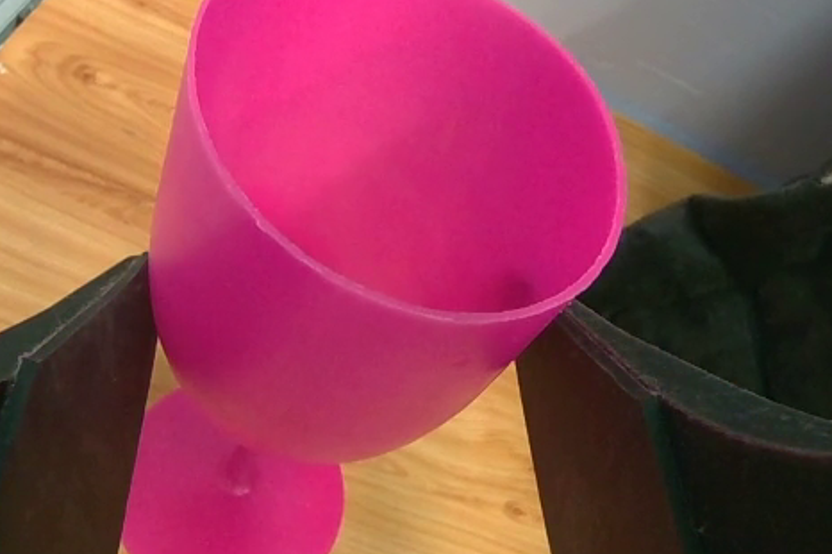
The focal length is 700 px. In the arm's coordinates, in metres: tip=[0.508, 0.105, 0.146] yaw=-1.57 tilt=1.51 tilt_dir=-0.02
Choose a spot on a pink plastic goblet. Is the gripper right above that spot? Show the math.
Pink plastic goblet: at (391, 184)
Where the gripper would land: (219, 453)
Offset right in the image ≈ 0.009 m
Offset up in the image ≈ 0.025 m
Image right, in the arm's axes = (cos(yaw), sin(yaw)) = (cos(-1.57), sin(-1.57)) = (0.001, -1.000)
Image up, in the arm's axes = (-sin(yaw), cos(yaw)) = (1.000, 0.001)
Move = offset right · image right + offset up · image up = 0.009 · (0.001, -1.000) + 0.025 · (1.000, 0.001) = (0.025, -0.009) m
New position = tip + move = (0.508, 0.105) + (0.025, -0.009) = (0.533, 0.096) m
Distance to move = √(0.025² + (-0.009)²) = 0.027 m
Lined up (within 0.02 m)? 0.027 ≥ 0.02, so no
